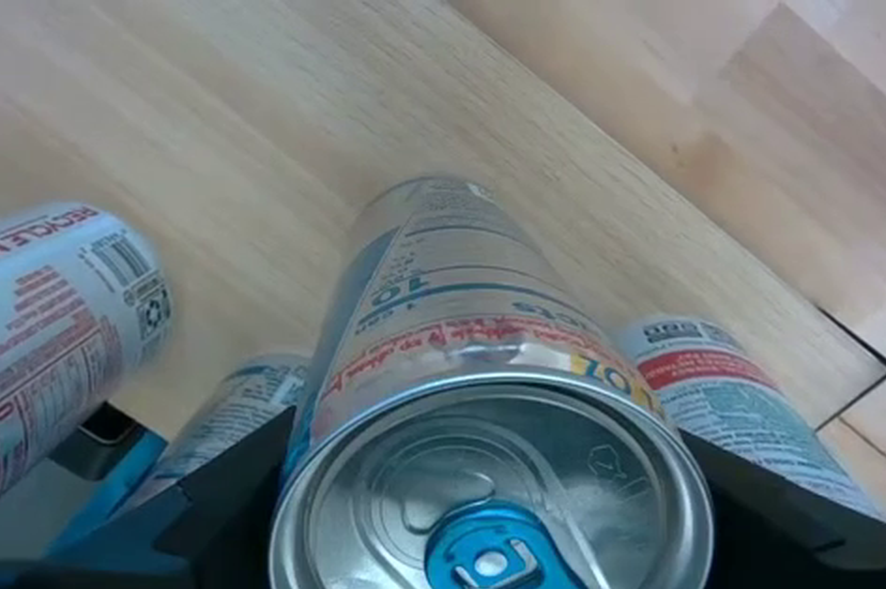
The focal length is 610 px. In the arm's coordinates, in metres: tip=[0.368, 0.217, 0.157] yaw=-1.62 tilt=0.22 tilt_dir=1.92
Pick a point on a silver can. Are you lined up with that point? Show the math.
Silver can: at (492, 537)
Going straight down, the gripper lands at: (471, 441)
Error right in the image ~ 0.006 m
Error up in the image ~ 0.014 m (measured in the arm's xy plane; from this camera angle, the point appears below the landing spot)
Image right, in the arm's axes = (cos(yaw), sin(yaw)) = (cos(-1.62), sin(-1.62)) = (-0.049, -0.999)
Image up, in the arm's axes = (-sin(yaw), cos(yaw)) = (0.999, -0.049)
Move = error right * image right + error up * image up = 0.006 * (-0.049, -0.999) + 0.014 * (0.999, -0.049) = (0.014, -0.007) m
Goal = tip + move = (0.368, 0.217) + (0.014, -0.007) = (0.382, 0.210) m
Length of the move = sqrt(0.014**2 + (-0.007)**2) = 0.016 m
Lined up (within 0.02 m)? 0.016 < 0.02, so yes
